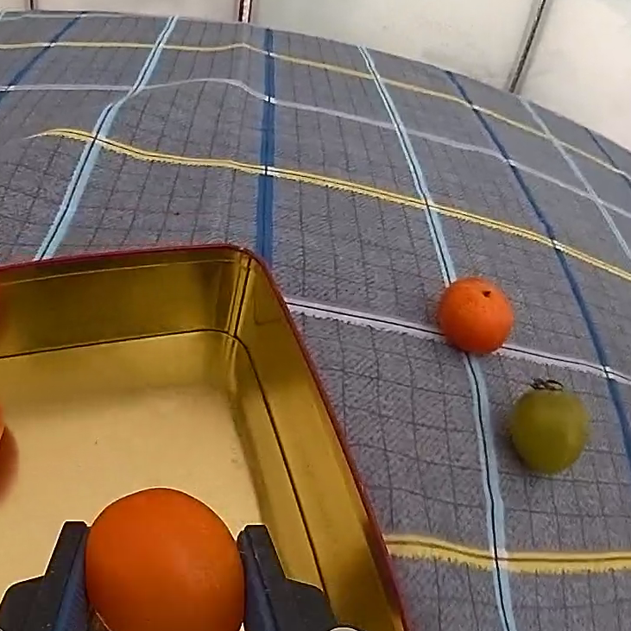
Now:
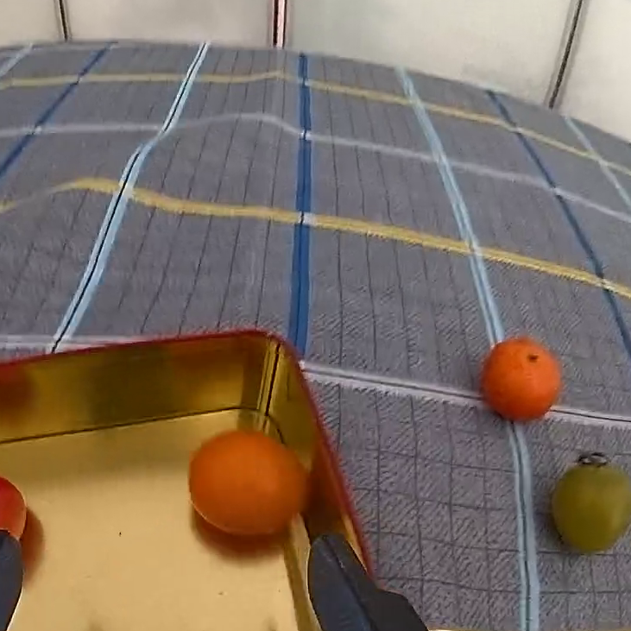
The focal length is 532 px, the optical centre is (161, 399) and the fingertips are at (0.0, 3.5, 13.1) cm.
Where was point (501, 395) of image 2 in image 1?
[457, 327]
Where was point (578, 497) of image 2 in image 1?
[534, 416]
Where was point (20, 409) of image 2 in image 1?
out of view
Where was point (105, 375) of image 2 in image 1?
[83, 290]
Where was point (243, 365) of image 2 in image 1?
[215, 284]
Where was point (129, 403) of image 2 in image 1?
[104, 322]
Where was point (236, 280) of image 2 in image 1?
[203, 221]
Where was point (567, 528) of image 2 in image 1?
[526, 445]
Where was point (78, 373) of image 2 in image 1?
[56, 286]
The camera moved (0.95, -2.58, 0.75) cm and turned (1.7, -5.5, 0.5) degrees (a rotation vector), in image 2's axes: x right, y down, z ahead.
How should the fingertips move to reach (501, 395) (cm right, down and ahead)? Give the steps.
In image 1: (457, 327)
Lens distortion: too large to triangulate
Estimated depth: about 19.0 cm
Right of the camera: about 14.2 cm
Down from the camera: about -0.1 cm
Offset = (right, down, depth) - fingertips = (14.2, -0.1, 19.0) - (0.0, 3.5, 13.1) = (14.2, -3.6, 5.9) cm
Between the fingers? no
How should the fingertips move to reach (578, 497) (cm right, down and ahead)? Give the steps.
In image 1: (534, 416)
Lens distortion: too large to triangulate
Estimated depth: about 15.1 cm
Right of the camera: about 15.6 cm
Down from the camera: about 3.7 cm
Offset = (right, down, depth) - fingertips = (15.6, 3.7, 15.1) - (0.0, 3.5, 13.1) = (15.6, 0.2, 2.0) cm
Between the fingers? no
